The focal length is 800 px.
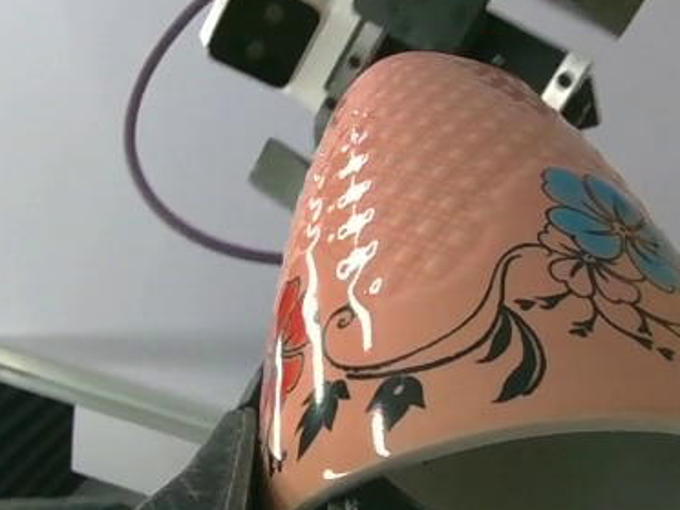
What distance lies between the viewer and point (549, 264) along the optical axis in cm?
10.9

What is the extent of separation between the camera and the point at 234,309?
930 mm

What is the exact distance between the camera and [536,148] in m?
0.133

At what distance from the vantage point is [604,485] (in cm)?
15.2

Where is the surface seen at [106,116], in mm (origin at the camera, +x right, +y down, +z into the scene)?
(-266, -158, 885)

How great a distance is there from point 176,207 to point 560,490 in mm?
756

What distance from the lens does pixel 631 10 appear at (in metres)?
0.254

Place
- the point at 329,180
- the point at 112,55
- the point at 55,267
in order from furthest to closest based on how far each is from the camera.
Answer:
the point at 55,267 → the point at 112,55 → the point at 329,180

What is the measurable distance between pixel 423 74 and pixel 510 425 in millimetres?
85

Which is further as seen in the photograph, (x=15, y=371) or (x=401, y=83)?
(x=15, y=371)

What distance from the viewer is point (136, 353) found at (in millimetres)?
996

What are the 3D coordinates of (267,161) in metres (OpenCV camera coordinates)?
(-0.031, -0.039, 0.330)

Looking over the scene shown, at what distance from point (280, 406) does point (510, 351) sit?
0.036m

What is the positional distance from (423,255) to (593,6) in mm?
149

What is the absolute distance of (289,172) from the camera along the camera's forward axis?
1.057ft

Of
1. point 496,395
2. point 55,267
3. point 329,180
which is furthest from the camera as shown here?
point 55,267

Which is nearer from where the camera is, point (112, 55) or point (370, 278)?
point (370, 278)

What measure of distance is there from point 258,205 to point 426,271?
0.738m

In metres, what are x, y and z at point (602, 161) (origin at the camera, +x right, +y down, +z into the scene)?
(0.045, -0.016, 0.140)

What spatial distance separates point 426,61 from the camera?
162 mm

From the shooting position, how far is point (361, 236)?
12.3 cm
